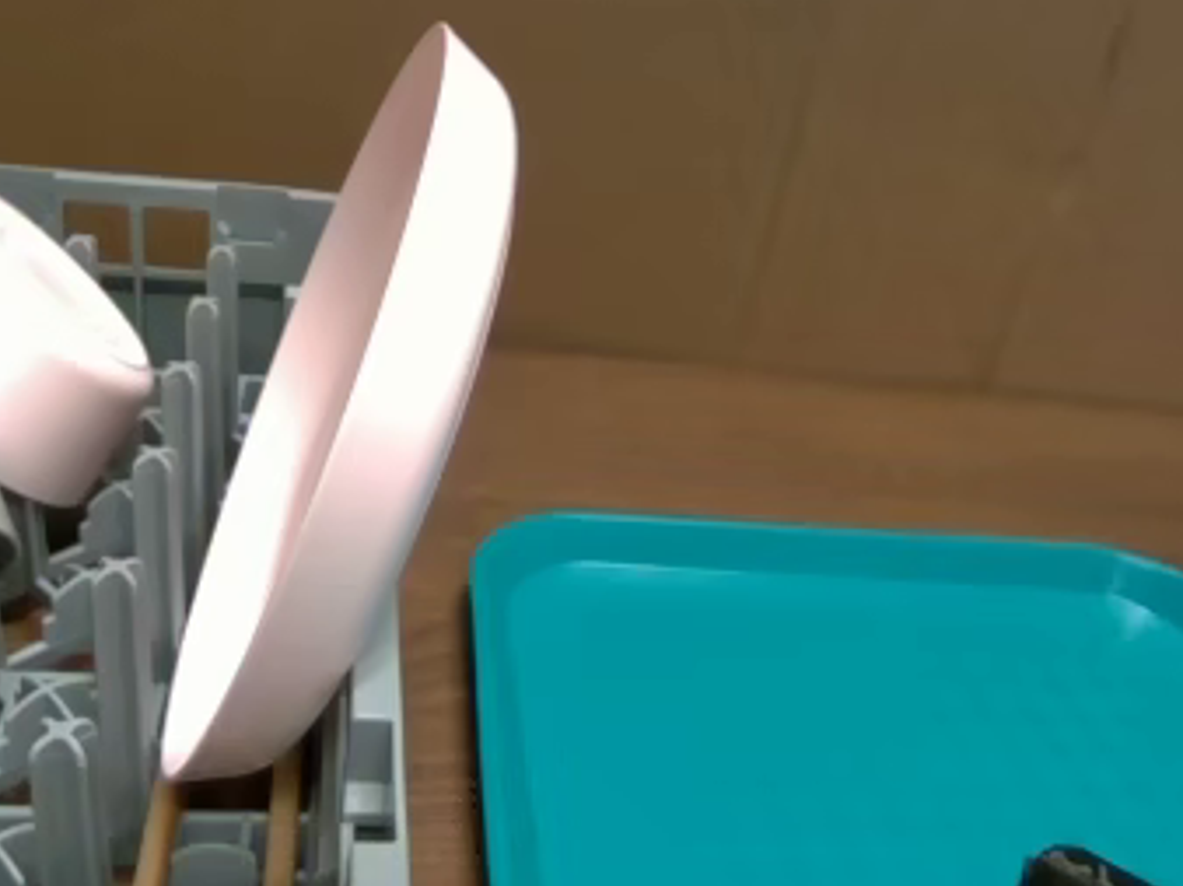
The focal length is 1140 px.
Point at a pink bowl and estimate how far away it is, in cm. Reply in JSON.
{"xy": [372, 376], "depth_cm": 18.5}
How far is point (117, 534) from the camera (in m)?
0.387
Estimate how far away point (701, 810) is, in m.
0.333
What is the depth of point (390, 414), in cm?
18.6
